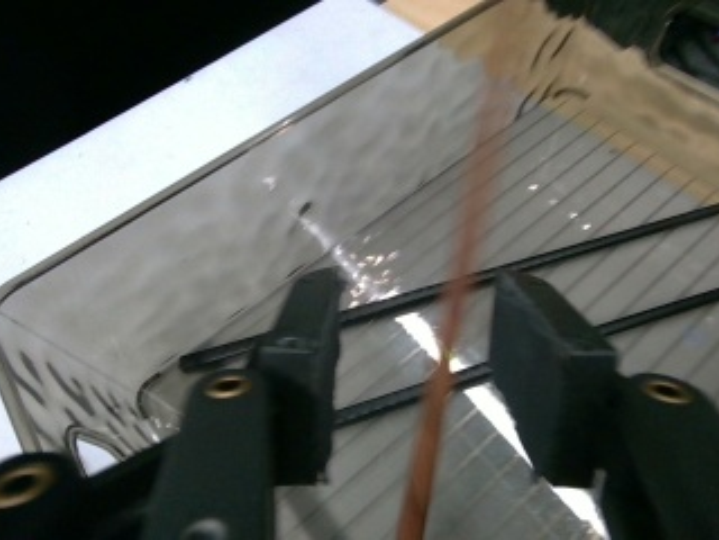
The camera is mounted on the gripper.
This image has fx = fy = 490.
(1) Is the blurred wooden chopstick at (459, 295) nearer to the camera than point (304, 437), or the other way round?
Solution: Point (304, 437).
(2) Tell me whether point (380, 142) is closer to the camera than point (46, 390). Answer yes or no.
Solution: No.
(3) nearer the camera? point (511, 426) or point (576, 250)
Solution: Point (511, 426).
(4) Tell me how far into the scene point (351, 140) sits, measured from the camera. Use centimetres.
Solution: Approximately 17.9 cm.
(5) what depth is point (396, 118) at
Use centimetres.
Solution: Approximately 18.7 cm.
(6) What's the length of the vector from the blurred wooden chopstick at (459, 295) to point (576, 250) (centimetres)?
Solution: Approximately 5.3 cm.
